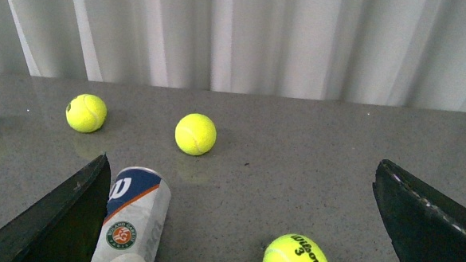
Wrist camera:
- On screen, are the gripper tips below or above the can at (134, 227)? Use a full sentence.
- The gripper tips appear above the can at (134, 227) in the image.
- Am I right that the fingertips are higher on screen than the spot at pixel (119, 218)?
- Yes.
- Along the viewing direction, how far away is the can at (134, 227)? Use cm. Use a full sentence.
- The picture puts the can at (134, 227) at a depth of 32.7cm.
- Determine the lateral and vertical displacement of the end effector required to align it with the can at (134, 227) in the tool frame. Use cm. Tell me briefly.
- Go 8.8cm left and 21.2cm down.
